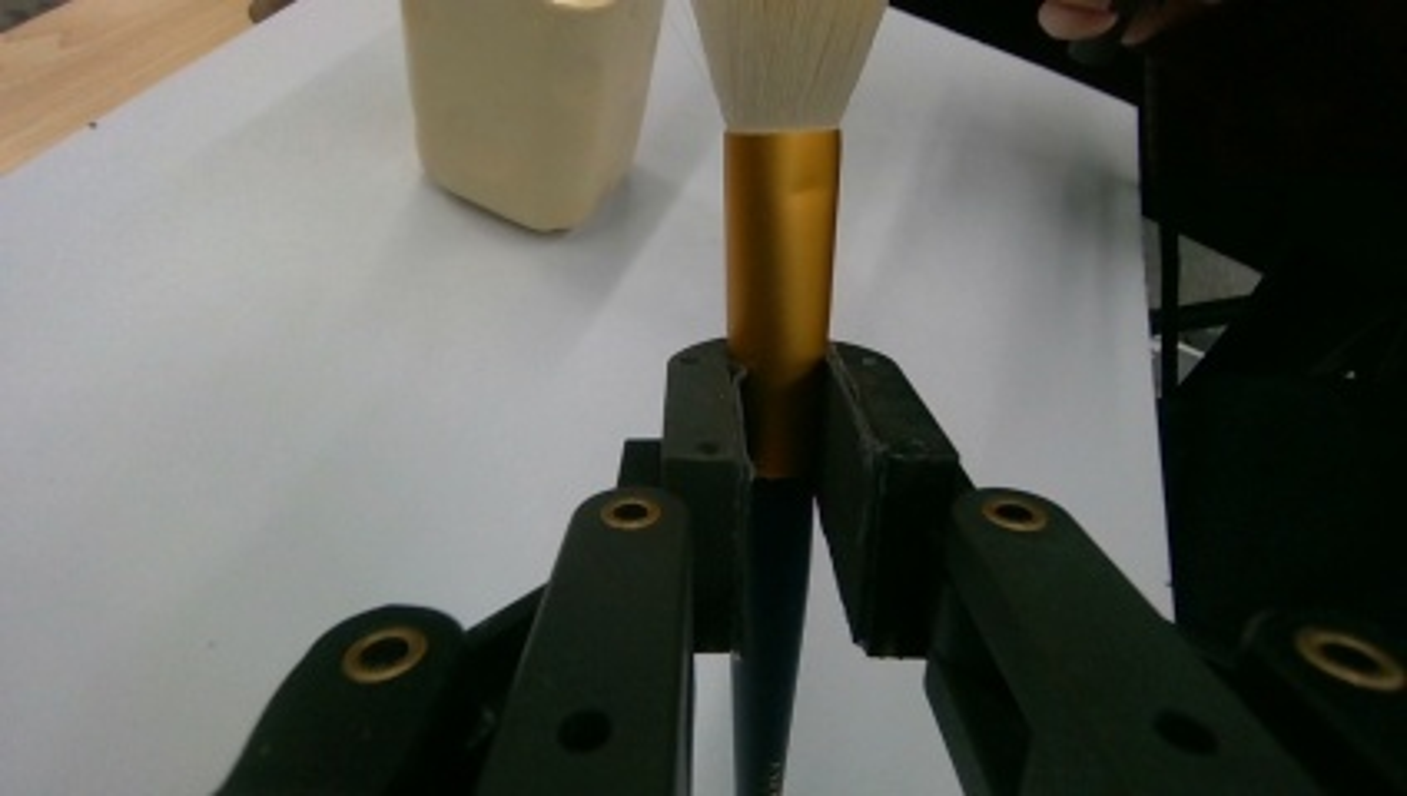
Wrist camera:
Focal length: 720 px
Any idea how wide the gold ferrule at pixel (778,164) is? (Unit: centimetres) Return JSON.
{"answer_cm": 1.2}
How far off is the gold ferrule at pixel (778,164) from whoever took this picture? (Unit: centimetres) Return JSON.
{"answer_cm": 8.2}
